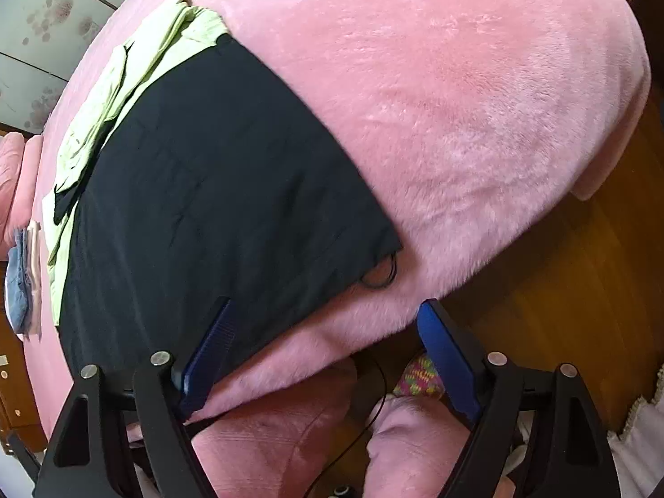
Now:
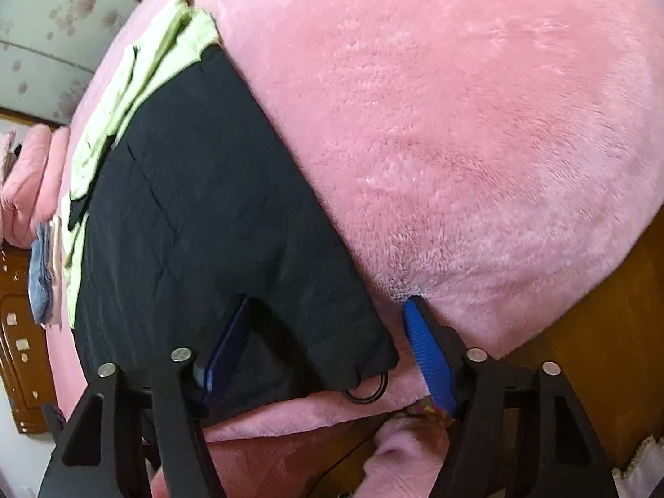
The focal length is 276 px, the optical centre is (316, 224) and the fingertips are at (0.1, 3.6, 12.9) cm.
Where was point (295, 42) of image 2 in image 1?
[304, 33]
